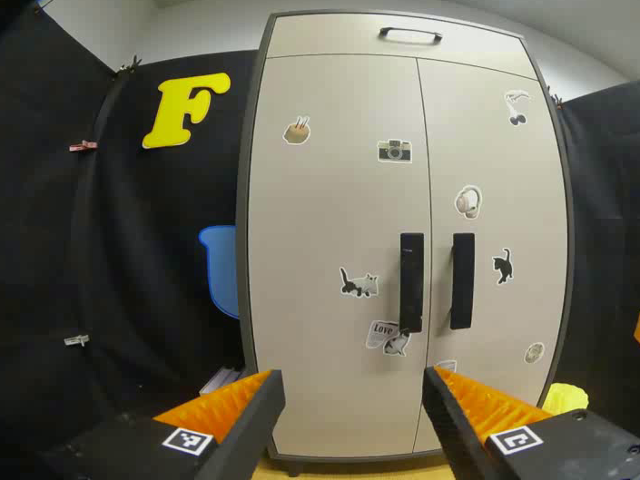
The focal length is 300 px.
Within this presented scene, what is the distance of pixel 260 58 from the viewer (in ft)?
1.34

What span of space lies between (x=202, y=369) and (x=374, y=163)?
2.847ft

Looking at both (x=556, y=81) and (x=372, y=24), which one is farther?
(x=556, y=81)

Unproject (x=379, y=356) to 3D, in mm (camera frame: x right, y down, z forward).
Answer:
(82, 193, 387)

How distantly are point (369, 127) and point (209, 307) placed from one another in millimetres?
711

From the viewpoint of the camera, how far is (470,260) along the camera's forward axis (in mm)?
336

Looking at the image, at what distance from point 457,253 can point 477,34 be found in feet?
1.68

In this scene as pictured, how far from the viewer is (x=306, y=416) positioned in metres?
0.40

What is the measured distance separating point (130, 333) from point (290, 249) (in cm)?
78.6

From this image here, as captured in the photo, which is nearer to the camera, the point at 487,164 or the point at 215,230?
the point at 487,164

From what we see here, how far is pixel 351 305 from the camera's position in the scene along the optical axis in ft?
1.28

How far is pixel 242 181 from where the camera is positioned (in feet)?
1.30

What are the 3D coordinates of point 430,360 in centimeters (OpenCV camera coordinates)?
(16.0, 20.5, 37.4)

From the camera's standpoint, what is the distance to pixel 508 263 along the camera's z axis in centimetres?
36.2

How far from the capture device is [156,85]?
0.79 meters

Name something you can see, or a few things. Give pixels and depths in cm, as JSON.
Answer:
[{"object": "tall pale grey shoe cabinet", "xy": [335, 206], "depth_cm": 39.0}, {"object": "black handle", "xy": [410, 34], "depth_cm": 38.7}]

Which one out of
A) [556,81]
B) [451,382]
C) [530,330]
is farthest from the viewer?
[556,81]

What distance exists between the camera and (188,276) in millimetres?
797
